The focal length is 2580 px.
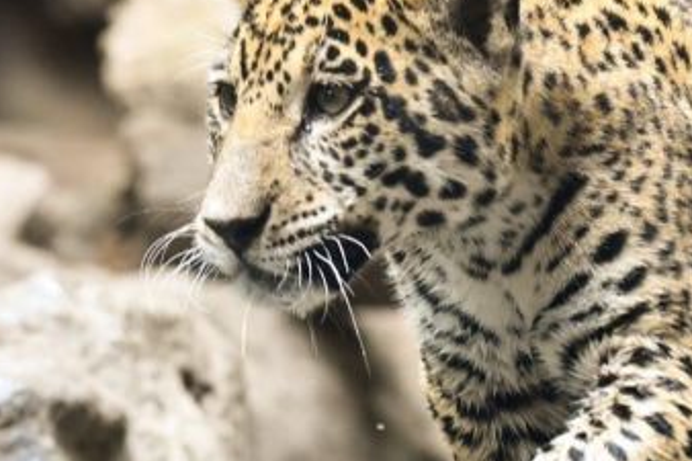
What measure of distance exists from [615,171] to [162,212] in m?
8.01

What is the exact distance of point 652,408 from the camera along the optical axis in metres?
9.01

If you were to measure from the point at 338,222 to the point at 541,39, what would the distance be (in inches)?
43.2

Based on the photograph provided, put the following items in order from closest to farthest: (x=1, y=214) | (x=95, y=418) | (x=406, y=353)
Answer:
(x=95, y=418), (x=406, y=353), (x=1, y=214)

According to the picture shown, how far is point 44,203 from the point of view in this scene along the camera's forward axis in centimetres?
1987

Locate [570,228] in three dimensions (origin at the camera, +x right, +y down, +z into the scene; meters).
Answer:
(0.82, -0.01, 9.38)

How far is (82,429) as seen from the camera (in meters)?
11.7

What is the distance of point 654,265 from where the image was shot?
9.32 meters

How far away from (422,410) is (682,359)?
704 centimetres

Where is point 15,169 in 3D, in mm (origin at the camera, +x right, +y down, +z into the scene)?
(-2915, -541, 22796)

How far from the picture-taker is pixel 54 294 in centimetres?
1267

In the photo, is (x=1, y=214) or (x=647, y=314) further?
(x=1, y=214)

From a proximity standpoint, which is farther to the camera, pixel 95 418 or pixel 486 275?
pixel 95 418

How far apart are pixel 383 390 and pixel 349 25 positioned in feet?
24.1

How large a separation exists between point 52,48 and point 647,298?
648 inches

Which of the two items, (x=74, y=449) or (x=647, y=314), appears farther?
(x=74, y=449)

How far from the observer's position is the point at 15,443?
11080 mm

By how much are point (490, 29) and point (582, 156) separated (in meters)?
0.60

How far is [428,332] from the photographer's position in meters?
10.2

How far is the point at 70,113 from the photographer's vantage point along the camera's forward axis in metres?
25.1

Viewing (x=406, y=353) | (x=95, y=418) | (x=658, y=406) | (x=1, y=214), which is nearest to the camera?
(x=658, y=406)

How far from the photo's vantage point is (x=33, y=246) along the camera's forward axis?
19.2 m

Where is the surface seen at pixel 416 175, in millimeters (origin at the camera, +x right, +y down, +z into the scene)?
(250, -195, 9109)
